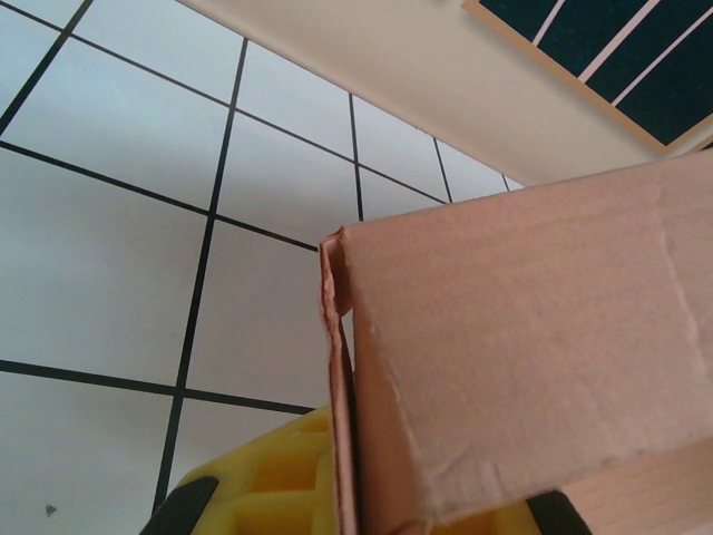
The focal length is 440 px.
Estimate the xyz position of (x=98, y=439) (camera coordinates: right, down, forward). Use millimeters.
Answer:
(-92, 61, 157)

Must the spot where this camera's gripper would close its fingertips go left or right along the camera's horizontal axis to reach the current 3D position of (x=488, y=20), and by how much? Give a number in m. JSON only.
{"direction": "right", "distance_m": 0.119}

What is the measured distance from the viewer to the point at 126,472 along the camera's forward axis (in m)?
0.156

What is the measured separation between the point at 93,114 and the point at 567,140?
47.3cm

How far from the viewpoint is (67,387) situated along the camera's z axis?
0.160 meters

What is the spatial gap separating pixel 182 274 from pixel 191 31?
21.2 cm

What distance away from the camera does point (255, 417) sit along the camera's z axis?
19.2 centimetres

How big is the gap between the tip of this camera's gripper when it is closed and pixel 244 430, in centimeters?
11.0

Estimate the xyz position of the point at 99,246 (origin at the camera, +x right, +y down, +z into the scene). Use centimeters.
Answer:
(-11.4, -1.0, 19.6)

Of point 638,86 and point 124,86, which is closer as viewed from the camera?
point 124,86

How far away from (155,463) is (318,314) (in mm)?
107

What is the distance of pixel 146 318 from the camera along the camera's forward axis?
190mm

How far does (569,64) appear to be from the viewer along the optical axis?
430mm

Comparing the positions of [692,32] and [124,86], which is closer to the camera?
[124,86]

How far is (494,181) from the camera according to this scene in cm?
46.9

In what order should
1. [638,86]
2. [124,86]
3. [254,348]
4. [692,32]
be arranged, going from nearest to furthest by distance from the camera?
[254,348] → [124,86] → [692,32] → [638,86]

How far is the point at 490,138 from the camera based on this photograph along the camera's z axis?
492 mm

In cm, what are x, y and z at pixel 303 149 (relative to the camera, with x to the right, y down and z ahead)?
(-3.7, -8.6, 31.7)

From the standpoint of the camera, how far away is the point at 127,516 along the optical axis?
0.149m

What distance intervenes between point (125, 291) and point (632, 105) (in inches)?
20.57

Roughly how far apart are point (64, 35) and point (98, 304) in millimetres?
178

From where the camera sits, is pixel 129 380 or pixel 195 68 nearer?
pixel 129 380

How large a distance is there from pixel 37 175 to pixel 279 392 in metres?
0.148

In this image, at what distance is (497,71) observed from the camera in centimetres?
43.2

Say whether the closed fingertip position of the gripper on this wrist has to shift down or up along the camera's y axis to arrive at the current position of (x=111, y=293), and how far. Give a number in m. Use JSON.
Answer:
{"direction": "up", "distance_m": 0.024}

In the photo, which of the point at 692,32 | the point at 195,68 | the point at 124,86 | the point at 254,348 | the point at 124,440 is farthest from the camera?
the point at 692,32

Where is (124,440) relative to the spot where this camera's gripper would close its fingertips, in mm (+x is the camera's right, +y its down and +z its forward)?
(-86, 29, 67)
